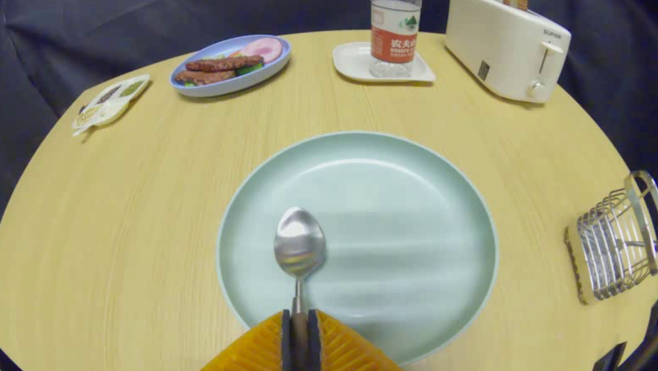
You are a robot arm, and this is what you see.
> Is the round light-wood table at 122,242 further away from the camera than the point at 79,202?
no
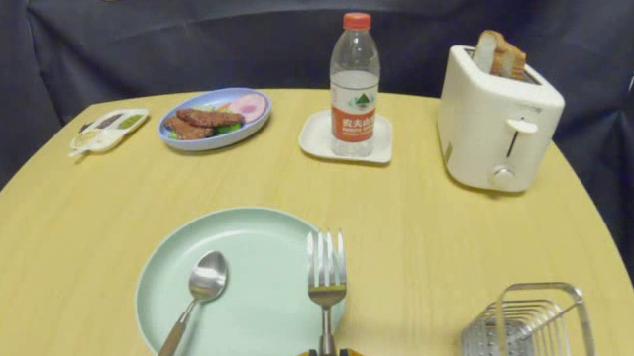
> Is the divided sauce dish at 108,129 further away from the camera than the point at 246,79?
no
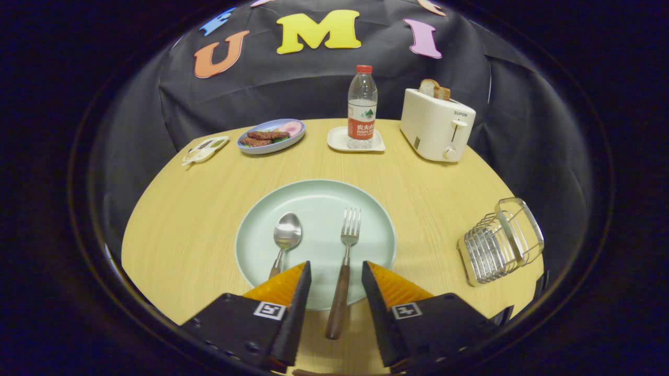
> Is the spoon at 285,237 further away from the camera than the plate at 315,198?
no
